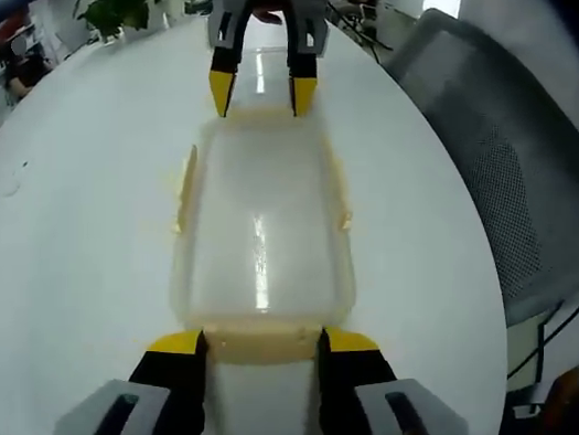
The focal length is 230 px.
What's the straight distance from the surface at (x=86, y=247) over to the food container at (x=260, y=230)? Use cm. 14.6 cm
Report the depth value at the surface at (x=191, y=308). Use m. 0.124 m
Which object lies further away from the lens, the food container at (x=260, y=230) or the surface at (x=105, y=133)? The surface at (x=105, y=133)
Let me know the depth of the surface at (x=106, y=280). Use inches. 4.9 in
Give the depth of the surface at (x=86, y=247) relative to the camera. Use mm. 134 mm
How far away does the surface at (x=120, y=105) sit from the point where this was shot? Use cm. 23.2 cm
